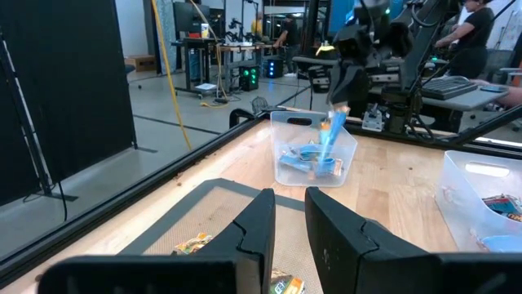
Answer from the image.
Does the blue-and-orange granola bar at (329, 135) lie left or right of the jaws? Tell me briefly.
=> Right, as far as I can tell.
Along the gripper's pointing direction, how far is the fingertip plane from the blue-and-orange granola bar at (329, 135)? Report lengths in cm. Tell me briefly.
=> About 35.0 cm.
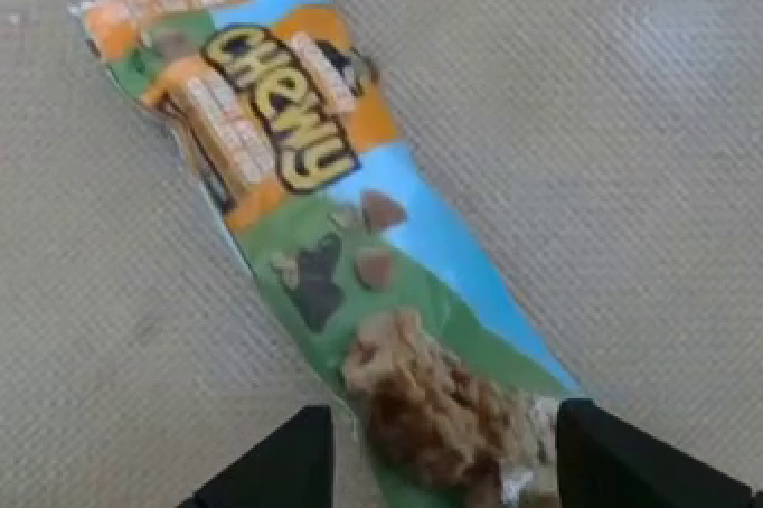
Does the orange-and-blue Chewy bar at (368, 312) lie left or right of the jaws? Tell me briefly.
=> Left, as far as I can tell.
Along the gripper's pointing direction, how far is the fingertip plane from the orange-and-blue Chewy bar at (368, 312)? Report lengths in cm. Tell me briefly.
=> About 1.1 cm.
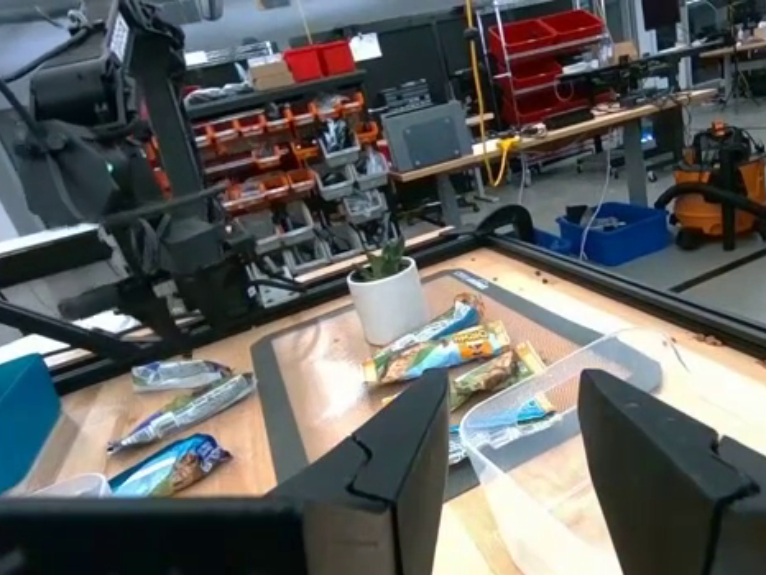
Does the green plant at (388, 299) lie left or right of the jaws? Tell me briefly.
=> Left, as far as I can tell.
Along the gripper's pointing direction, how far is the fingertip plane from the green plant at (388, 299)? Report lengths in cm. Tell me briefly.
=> About 41.5 cm.
